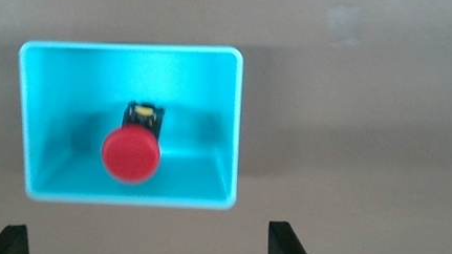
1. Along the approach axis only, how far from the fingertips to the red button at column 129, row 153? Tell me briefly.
Something like 3.7 in.
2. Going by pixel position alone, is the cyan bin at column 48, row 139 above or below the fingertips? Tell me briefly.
The cyan bin at column 48, row 139 appears above the fingertips in the frame.
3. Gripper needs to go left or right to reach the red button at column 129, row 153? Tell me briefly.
Easy: left.
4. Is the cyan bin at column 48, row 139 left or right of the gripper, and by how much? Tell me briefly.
Close to 3.3 in to the left.
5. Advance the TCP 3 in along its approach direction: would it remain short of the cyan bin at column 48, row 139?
yes
